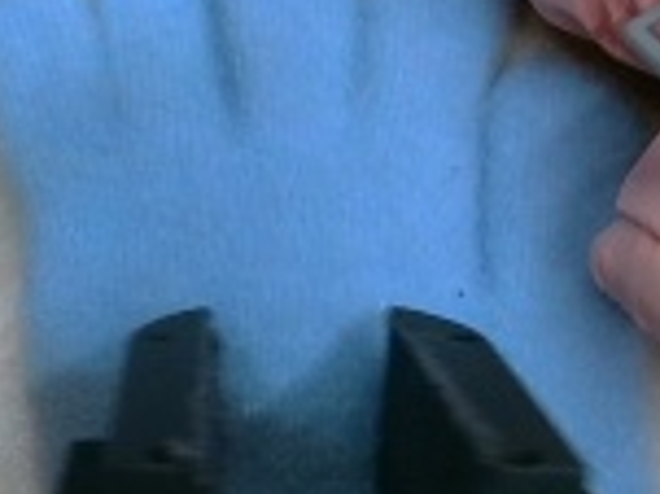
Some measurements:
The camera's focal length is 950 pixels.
measured depth of pixel x=574, y=142 (mm):
117
d(pixel x=513, y=72, pixel x=574, y=142) (mm):
11
closer to camera (pixel x=242, y=268 vs pixel x=491, y=10):
pixel x=242, y=268
depth diff pixel x=513, y=72 - pixel x=504, y=382 (mm):
34
estimated depth of pixel x=399, y=111 (mm):
113
viewer distance to pixel x=373, y=260 (mm):
104
distance pixel x=399, y=111 to pixel x=504, y=382 (mm):
40
